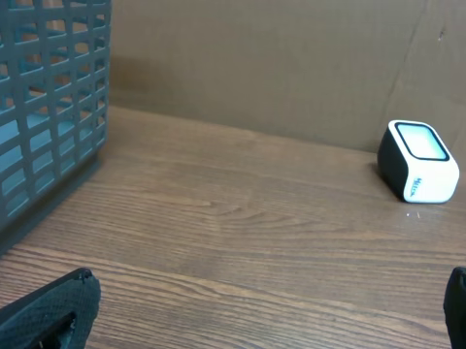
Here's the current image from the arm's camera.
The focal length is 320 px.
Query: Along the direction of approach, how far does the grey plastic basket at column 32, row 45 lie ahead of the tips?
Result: The grey plastic basket is 0.195m ahead.
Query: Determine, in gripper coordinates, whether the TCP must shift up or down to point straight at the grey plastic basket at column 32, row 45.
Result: It's up in the gripper's frame.
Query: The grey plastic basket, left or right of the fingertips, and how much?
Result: Something like 0.184m to the left.
